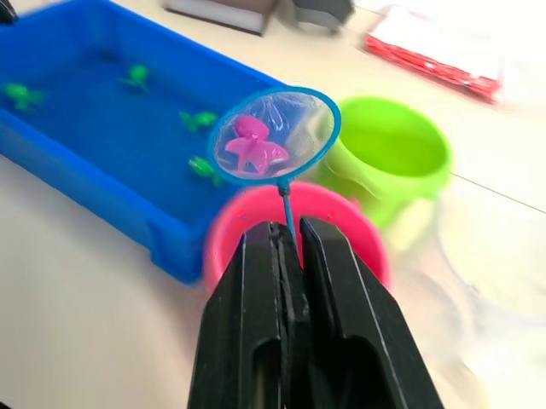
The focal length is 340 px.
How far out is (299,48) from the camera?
50.7 cm

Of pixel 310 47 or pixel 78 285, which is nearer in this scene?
pixel 78 285

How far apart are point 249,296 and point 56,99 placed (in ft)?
1.216

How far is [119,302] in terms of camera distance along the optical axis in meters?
0.241

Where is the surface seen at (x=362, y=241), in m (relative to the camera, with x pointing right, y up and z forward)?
(0.060, -0.026, 0.225)

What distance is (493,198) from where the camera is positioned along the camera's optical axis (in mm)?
378

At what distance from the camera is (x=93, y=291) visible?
242mm

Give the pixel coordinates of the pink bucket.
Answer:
(341, 223)

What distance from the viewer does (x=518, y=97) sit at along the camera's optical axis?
498mm

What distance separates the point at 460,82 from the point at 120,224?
1.683ft

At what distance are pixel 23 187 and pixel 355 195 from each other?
0.904ft

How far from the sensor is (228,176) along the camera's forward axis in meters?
0.178

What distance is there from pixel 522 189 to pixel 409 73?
234 millimetres

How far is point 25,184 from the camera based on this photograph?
280 mm

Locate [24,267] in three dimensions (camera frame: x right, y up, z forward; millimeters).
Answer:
(-184, -48, 244)

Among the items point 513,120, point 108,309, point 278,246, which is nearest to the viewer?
point 278,246

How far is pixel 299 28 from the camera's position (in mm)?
541

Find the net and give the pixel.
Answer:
(275, 135)

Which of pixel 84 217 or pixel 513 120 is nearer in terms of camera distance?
pixel 84 217

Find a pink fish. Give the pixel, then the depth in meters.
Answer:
[252, 147], 0.177 meters
